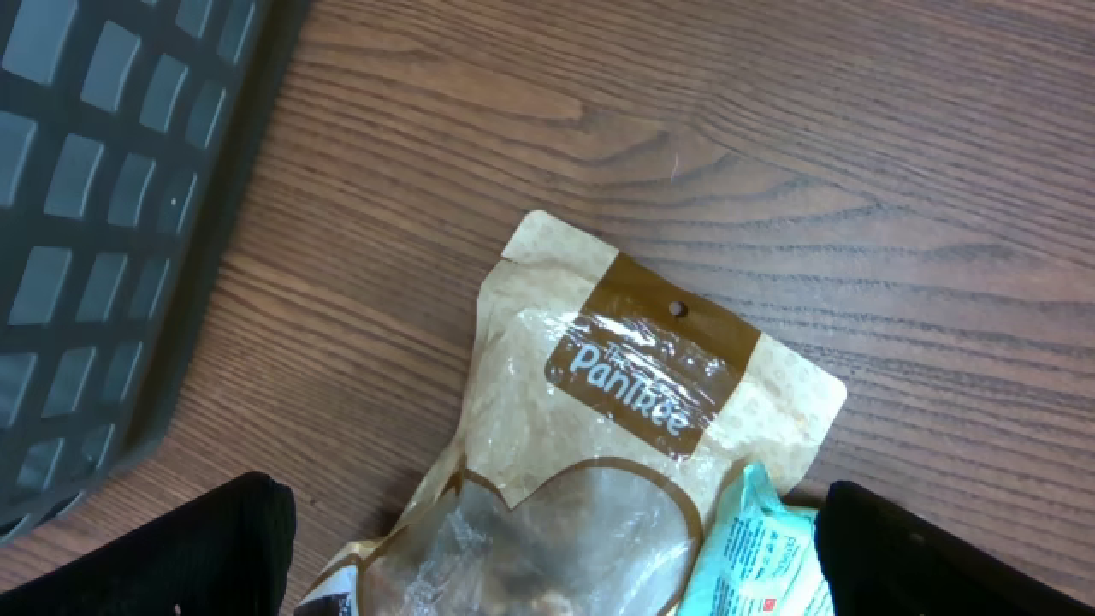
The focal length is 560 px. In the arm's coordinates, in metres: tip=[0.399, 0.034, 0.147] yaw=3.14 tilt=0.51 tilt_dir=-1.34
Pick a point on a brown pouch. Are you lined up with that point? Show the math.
Brown pouch: at (633, 394)
Where the gripper would land: (588, 407)
Gap right in the picture ≈ 0.018 m
Gap up in the picture ≈ 0.005 m
Picture right, in the arm's axes = (cos(yaw), sin(yaw)) = (cos(3.14), sin(3.14)) = (-1.000, 0.002)
Picture up, in the arm's axes = (-sin(yaw), cos(yaw)) = (-0.002, -1.000)
Move = gap right * picture right + gap up * picture up = 0.018 * (-1.000, 0.002) + 0.005 * (-0.002, -1.000) = (-0.018, -0.005) m
Goal = tip + move = (0.399, 0.034) + (-0.018, -0.005) = (0.381, 0.029) m
Distance to move = sqrt((-0.018)^2 + (-0.005)^2) = 0.019 m
Lined up (within 0.02 m)? 0.019 < 0.02, so yes
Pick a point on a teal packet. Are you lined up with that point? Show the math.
Teal packet: at (758, 575)
Where the gripper would land: (588, 407)
Gap right in the picture ≈ 0.064 m
Gap up in the picture ≈ -0.060 m
Picture right, in the arm's axes = (cos(yaw), sin(yaw)) = (cos(3.14), sin(3.14)) = (-1.000, 0.002)
Picture up, in the arm's axes = (-sin(yaw), cos(yaw)) = (-0.002, -1.000)
Move = gap right * picture right + gap up * picture up = 0.064 * (-1.000, 0.002) + (-0.060) * (-0.002, -1.000) = (-0.064, 0.060) m
Goal = tip + move = (0.399, 0.034) + (-0.064, 0.060) = (0.335, 0.094) m
Distance to move = sqrt((-0.064)^2 + 0.060^2) = 0.088 m
Lined up (within 0.02 m)? 0.088 >= 0.02, so no
